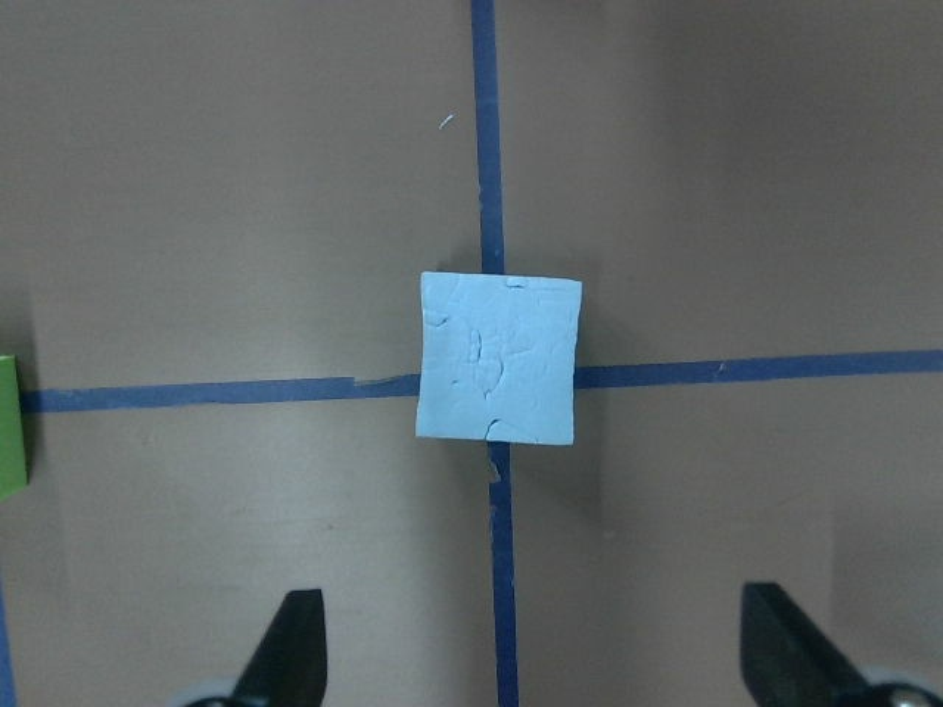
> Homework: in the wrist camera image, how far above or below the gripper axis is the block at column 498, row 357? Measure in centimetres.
4.7 cm up.
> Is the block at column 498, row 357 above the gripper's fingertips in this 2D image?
Yes.
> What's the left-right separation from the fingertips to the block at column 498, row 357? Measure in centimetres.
0.5 cm to the left.
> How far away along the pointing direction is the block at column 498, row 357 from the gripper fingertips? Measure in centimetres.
9.1 cm.
